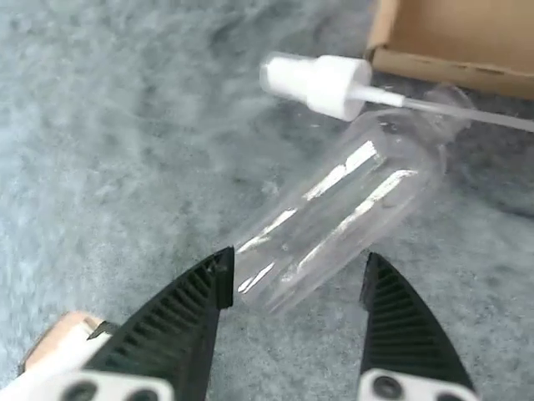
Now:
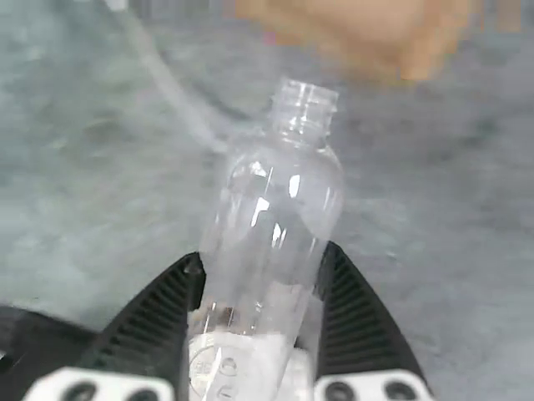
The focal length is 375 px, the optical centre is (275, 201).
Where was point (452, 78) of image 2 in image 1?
out of view
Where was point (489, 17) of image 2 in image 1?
out of view
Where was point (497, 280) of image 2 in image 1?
out of view
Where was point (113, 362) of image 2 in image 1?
on the gripper
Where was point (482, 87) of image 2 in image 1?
out of view
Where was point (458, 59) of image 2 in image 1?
out of view
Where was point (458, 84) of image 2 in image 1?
out of view
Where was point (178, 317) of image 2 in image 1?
on the gripper
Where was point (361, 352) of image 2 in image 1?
on the gripper
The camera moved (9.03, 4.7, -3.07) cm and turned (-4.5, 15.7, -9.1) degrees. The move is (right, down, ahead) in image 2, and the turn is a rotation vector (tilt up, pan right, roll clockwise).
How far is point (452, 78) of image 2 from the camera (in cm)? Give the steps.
Match in image 1: out of view, so can't triangulate
Depth ~ 20.6 cm
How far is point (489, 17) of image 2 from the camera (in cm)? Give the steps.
Match in image 1: out of view, so can't triangulate
Depth ~ 19.7 cm
